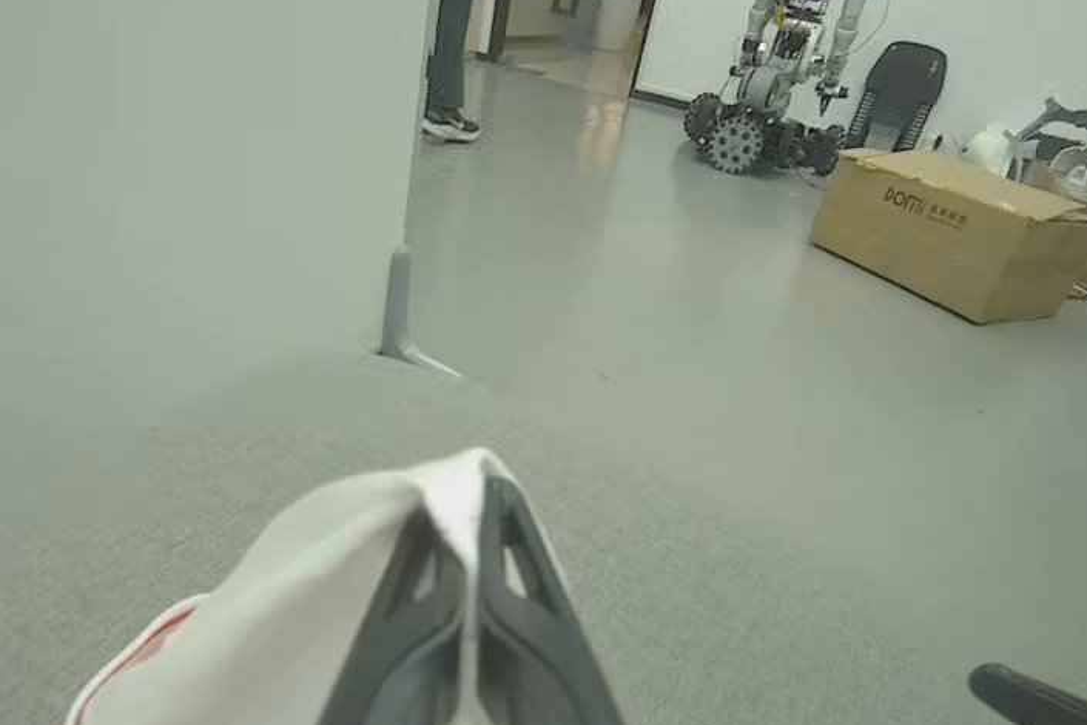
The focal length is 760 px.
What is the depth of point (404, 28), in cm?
92.8
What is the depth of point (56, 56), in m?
0.595
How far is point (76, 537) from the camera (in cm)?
36.3
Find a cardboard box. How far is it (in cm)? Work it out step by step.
Location: (945, 225)
Edges: (836, 173), (1070, 285)
Size in the image = √((1070 − 836)² + (285 − 173)²) = 259 px
Physical size ≈ 73.9 cm
Distance = focal length × physical size ÷ size in the image = 760 × 73.9 ÷ 259 = 216.8 cm
